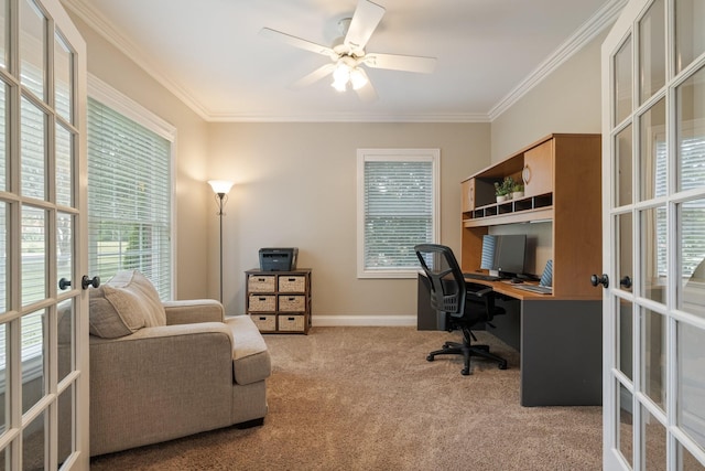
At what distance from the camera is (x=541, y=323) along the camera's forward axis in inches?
84.3

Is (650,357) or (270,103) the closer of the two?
(650,357)

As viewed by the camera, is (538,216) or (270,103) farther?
(270,103)

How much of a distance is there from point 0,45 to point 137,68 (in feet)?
6.78

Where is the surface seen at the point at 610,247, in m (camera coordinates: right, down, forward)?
(1.03, 0.05, 1.38)

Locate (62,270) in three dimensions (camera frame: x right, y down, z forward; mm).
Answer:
(-1068, 130, 1274)

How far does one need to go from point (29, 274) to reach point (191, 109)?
9.97ft

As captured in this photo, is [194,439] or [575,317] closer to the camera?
[194,439]

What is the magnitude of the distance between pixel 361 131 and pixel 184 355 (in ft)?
10.2

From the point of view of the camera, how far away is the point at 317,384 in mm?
2465

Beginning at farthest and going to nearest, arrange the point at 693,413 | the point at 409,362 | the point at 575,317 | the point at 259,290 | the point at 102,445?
the point at 259,290 > the point at 409,362 > the point at 575,317 > the point at 102,445 > the point at 693,413

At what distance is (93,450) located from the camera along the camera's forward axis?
1.60 metres

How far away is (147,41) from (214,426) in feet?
8.61

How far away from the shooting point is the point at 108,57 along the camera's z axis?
94.1 inches

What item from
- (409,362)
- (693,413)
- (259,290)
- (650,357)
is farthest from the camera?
(259,290)

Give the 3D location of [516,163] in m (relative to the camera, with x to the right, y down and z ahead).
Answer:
(1.40, -0.61, 2.96)

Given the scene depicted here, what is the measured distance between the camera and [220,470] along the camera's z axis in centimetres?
156

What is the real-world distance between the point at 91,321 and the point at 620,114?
243cm

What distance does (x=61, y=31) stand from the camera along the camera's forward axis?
127cm

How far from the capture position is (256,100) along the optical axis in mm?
3658

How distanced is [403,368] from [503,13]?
2.59 m

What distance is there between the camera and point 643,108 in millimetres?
1149

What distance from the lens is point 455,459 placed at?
5.41 feet
